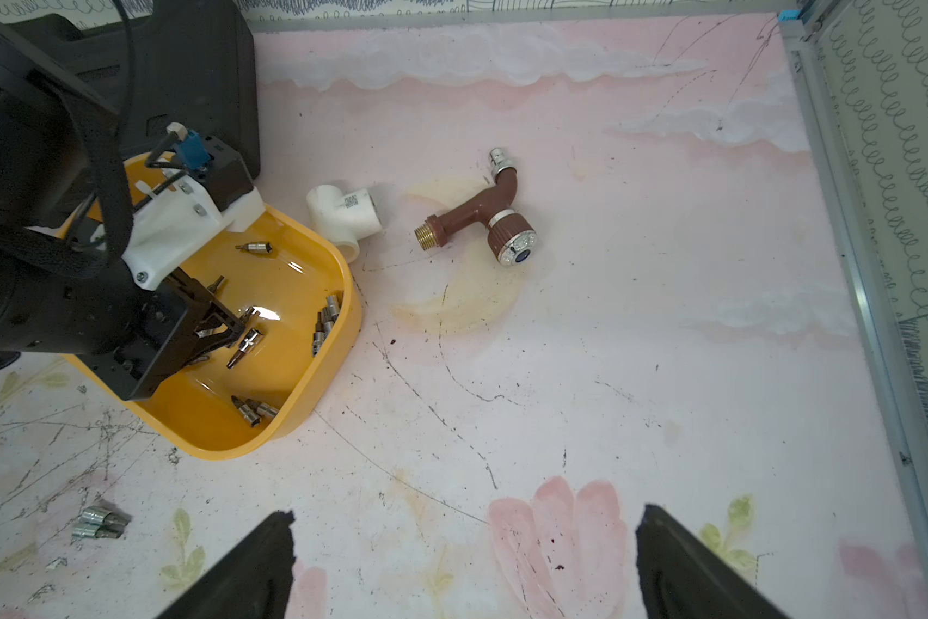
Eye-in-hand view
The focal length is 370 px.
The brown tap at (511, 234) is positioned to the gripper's right.
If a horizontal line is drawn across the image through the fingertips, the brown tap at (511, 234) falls above it.
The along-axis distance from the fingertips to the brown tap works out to 23 centimetres.
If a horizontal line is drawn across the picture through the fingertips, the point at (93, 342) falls above it.
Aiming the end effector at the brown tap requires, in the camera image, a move up.
